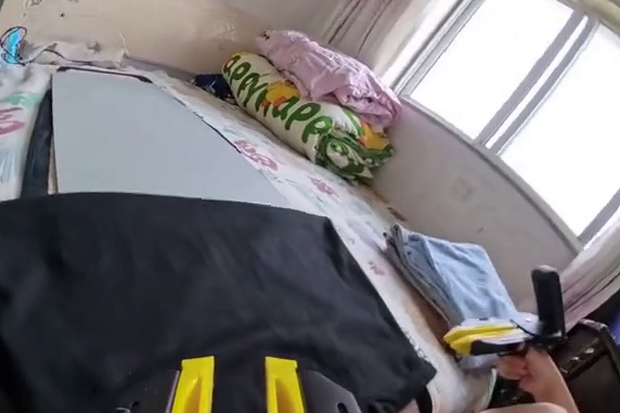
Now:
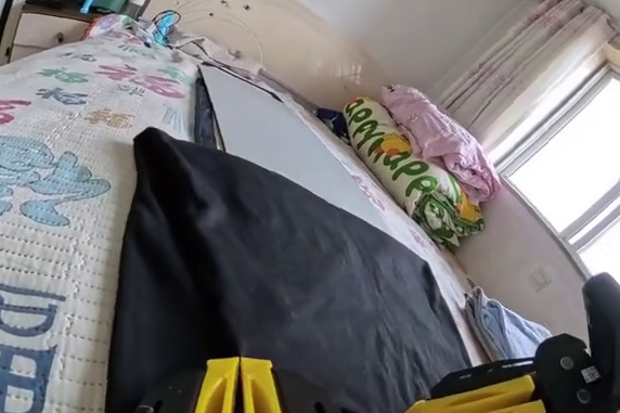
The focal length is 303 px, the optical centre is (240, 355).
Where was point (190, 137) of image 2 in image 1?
[17, 184]
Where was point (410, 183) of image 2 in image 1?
[304, 129]
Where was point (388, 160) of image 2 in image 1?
[277, 111]
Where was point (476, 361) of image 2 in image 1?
[405, 311]
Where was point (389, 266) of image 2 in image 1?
[275, 247]
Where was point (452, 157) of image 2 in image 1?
[343, 90]
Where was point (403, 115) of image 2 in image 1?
[284, 60]
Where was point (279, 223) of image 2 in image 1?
[111, 264]
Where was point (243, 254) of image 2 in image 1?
[60, 336]
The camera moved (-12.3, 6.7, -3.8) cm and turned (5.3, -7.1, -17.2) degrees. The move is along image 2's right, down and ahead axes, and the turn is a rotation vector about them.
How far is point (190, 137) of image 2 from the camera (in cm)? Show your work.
In image 1: (17, 184)
Lens distortion: too large to triangulate
Depth by eye: about 46.5 cm
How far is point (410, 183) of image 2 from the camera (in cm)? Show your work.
In image 1: (304, 129)
Lens distortion: too large to triangulate
Depth by eye: about 132.3 cm
